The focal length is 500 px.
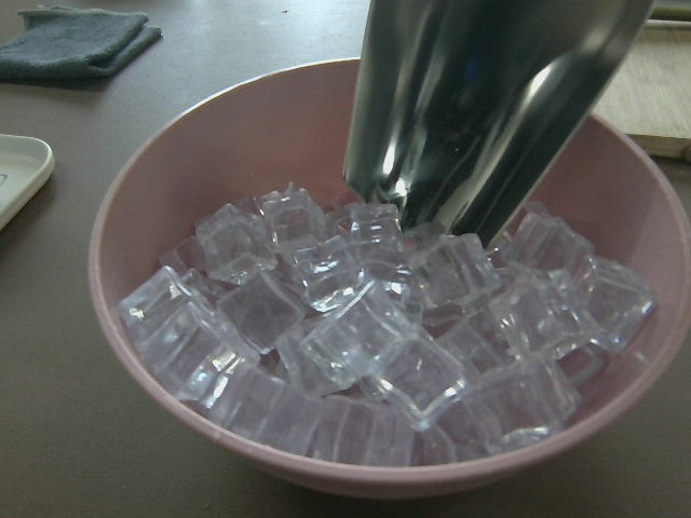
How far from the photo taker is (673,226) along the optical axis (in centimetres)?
16.5

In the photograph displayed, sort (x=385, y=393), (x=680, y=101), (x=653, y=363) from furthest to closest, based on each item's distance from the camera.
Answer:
(x=680, y=101) → (x=385, y=393) → (x=653, y=363)

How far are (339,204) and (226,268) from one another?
9.0 centimetres

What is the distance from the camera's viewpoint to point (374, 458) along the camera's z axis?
0.470 feet

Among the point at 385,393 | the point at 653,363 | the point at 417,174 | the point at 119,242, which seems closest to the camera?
the point at 653,363

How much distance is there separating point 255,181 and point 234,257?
2.64 inches

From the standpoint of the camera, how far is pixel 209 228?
0.199 m

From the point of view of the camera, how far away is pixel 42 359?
253 mm

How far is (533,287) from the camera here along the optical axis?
0.551ft

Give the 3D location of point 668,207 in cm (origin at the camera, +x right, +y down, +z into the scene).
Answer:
(10.9, -1.8, 16.9)

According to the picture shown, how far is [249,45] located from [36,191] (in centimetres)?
23.9

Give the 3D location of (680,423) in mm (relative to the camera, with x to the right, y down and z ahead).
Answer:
(147, 71, 220)

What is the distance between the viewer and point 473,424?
14.7 centimetres

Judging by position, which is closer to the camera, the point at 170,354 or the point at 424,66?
the point at 170,354

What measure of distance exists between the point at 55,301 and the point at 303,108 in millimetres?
174

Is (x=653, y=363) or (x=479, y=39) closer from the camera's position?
(x=653, y=363)

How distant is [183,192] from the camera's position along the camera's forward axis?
0.714 feet

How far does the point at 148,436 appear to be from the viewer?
0.225 metres

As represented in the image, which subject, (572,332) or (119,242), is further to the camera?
(119,242)

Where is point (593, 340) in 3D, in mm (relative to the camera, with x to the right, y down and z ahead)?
(78, 25, 158)

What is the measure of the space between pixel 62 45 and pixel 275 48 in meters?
0.202

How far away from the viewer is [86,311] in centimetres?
27.3

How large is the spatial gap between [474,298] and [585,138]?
8.7 cm
